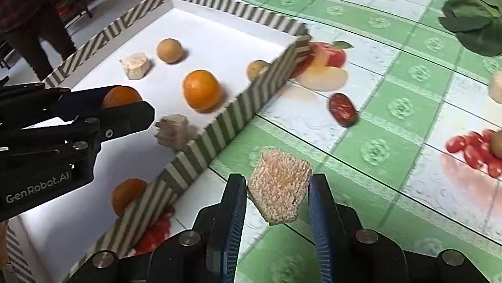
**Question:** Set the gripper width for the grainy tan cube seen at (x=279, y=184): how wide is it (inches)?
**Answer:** About 0.9 inches

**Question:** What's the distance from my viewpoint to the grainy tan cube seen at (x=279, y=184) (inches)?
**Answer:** About 4.6 inches

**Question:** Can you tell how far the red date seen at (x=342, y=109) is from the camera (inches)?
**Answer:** About 8.4 inches

